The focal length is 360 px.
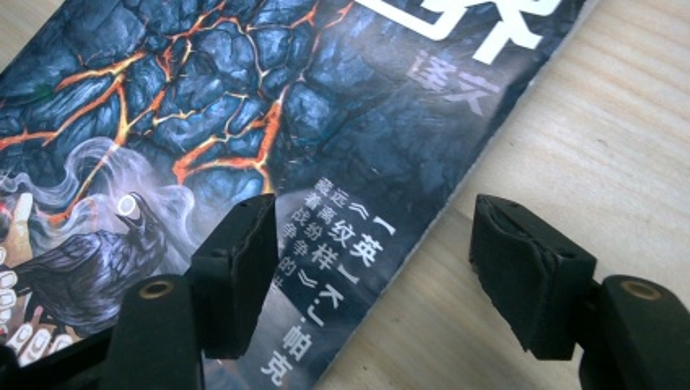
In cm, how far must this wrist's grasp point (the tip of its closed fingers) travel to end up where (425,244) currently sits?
2.0

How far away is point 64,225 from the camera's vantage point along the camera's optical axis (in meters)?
0.129

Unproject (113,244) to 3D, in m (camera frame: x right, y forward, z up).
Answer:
(-0.082, 0.125, -0.018)

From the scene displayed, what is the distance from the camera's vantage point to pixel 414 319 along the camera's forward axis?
11.0cm

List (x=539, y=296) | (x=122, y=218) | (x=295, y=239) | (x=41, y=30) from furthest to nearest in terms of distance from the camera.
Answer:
1. (x=41, y=30)
2. (x=122, y=218)
3. (x=295, y=239)
4. (x=539, y=296)

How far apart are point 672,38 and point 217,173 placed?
0.155 meters

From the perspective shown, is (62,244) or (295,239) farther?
(62,244)

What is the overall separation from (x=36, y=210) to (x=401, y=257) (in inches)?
5.42

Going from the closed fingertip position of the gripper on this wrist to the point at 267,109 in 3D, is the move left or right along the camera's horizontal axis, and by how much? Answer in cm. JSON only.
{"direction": "left", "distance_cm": 3.3}

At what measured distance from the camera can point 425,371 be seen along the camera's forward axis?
106 mm

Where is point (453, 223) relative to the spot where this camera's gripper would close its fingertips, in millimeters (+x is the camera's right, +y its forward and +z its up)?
(26, 1, -3)

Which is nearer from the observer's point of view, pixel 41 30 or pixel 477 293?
pixel 477 293

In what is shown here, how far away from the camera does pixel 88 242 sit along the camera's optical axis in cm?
12.6

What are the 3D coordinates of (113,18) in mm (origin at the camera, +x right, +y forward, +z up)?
(-96, 145, 73)

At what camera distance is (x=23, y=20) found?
0.169 m

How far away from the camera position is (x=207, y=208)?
11.9 cm

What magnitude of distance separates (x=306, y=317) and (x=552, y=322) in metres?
0.056

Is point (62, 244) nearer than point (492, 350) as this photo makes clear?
No

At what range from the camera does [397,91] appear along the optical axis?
3.86 inches

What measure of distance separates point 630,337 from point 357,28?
3.87 inches

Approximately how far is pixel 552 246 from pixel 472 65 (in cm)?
5.3

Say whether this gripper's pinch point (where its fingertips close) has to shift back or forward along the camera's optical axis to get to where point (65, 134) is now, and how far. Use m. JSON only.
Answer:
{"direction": "forward", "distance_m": 0.022}

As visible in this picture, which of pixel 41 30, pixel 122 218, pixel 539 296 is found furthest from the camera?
pixel 41 30

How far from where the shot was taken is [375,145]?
9.6 cm

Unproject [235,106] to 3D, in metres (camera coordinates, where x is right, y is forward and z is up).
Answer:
(-0.038, 0.125, 0.031)

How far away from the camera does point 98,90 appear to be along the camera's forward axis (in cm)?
13.7
